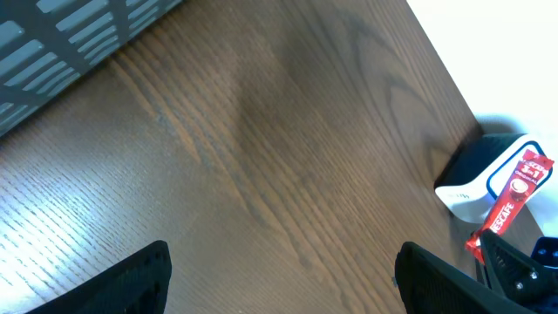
The sideways correction needed to align the end effector with the grey basket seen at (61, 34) is 104 mm to the left.
The sideways correction needed to align the end effector with the long red stick packet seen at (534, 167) is 328 mm to the right.
The grey basket lies ahead of the gripper tips, along the gripper axis, by 75 mm.
For the fingers to point right at the grey basket, the wrist-cam view says move up.
